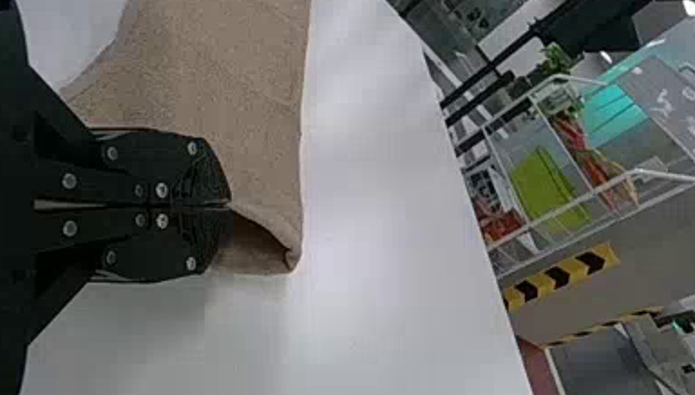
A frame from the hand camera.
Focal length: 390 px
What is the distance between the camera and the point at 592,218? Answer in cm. 165.6
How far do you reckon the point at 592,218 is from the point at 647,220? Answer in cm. 53.6
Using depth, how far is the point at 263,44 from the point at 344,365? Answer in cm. 32.0
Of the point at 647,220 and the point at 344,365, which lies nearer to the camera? point at 344,365
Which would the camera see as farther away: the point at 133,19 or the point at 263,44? point at 263,44
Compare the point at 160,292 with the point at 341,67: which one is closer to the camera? point at 160,292
